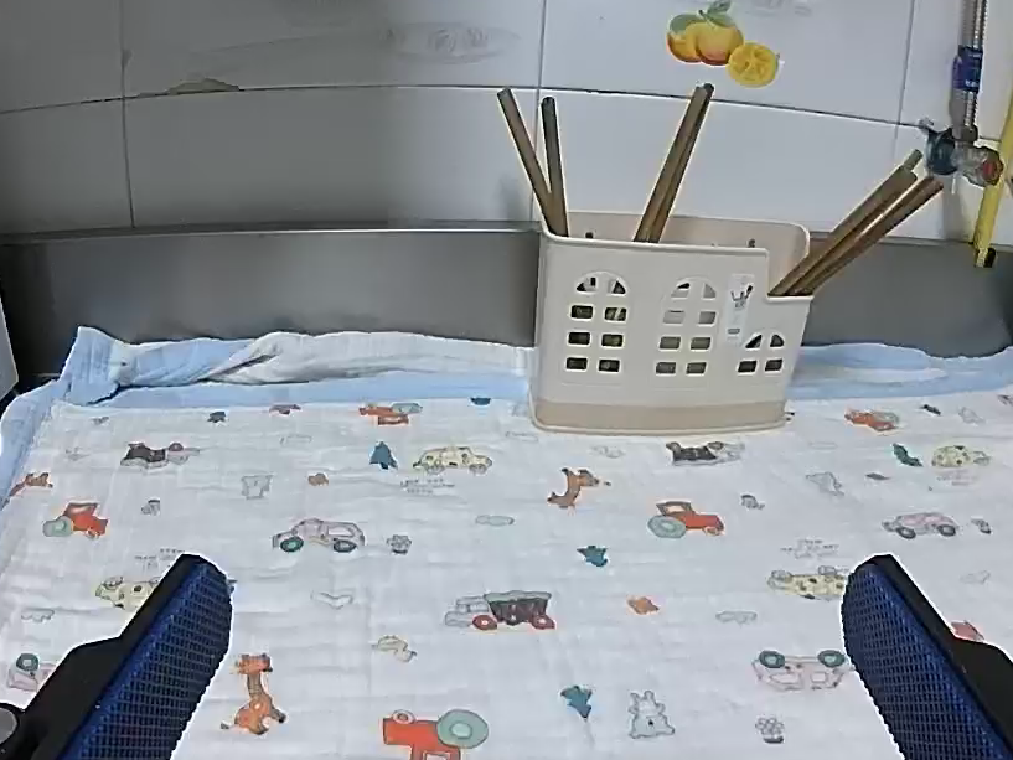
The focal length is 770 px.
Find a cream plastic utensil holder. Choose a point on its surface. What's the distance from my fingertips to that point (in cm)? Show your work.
Where the fingertips would meet: pixel (534, 546), depth ≈ 13.1 cm
Cream plastic utensil holder: pixel (667, 335), depth ≈ 51.2 cm
Ahead = object depth − fingertip depth = 51.2 − 13.1 = 38.1 cm
Right of the fingertips ≈ 8.9 cm
Down from the fingertips ≈ -4.2 cm
Straight-line distance = √(ahead² + right² + down²) = √(38.1² + 8.9² + (-4.2)²) = 39.4 cm
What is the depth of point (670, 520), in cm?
45.4
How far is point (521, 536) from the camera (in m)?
0.432
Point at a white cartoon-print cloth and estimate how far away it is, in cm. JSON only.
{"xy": [537, 738], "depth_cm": 30.3}
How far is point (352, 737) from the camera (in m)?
0.294
